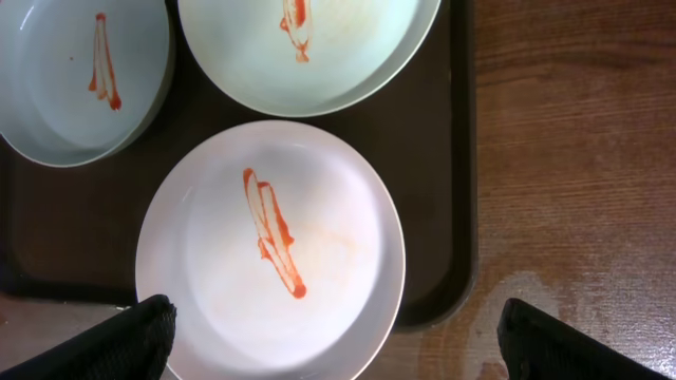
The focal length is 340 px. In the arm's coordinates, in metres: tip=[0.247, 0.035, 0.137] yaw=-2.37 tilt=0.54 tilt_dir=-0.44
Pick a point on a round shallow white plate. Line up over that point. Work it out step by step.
Round shallow white plate: at (270, 252)
Where the gripper would land: (379, 257)
Gap right in the image: about -0.078 m
Gap up in the image: about 0.000 m
Image right, in the arm's axes = (cos(yaw), sin(yaw)) = (cos(-2.37), sin(-2.37)) = (-0.717, -0.697)
Image up, in the arm's axes = (-sin(yaw), cos(yaw)) = (0.697, -0.717)
Move = gap right * image right + gap up * image up = -0.078 * (-0.717, -0.697) + 0.000 * (0.697, -0.717) = (0.056, 0.054) m
New position = tip + move = (0.247, 0.035) + (0.056, 0.054) = (0.303, 0.089) m
Length of the move = sqrt(0.056^2 + 0.054^2) = 0.078 m
Lined up before the move (within 0.02 m)? 0.078 >= 0.02, so no
